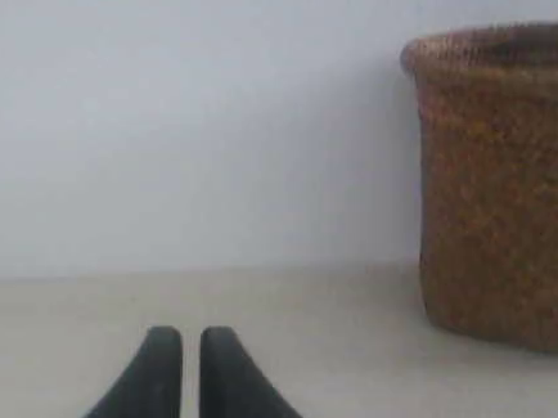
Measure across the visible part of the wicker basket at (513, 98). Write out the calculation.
Real size ~ 27.8 cm
Edge pixels: (506, 27), (506, 341)
Apparent size = 341 - 27 = 314 px
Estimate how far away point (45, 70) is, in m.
0.593
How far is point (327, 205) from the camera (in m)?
0.643
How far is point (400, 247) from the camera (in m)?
0.660
